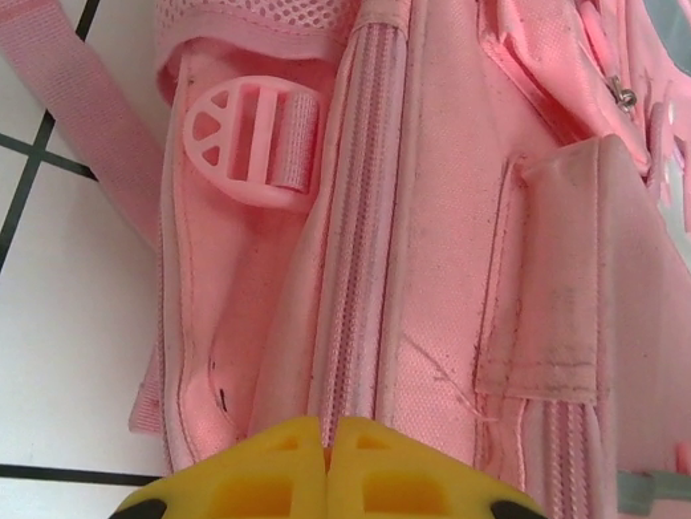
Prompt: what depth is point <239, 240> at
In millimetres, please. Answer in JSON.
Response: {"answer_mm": 131}

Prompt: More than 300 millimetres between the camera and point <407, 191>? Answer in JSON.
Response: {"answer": false}

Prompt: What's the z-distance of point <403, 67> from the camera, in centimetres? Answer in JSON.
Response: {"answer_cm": 12.8}

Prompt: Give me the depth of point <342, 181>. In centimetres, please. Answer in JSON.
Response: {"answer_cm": 12.0}

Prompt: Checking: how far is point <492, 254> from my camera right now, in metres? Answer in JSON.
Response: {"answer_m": 0.131}

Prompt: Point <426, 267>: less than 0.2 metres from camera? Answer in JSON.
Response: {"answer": true}

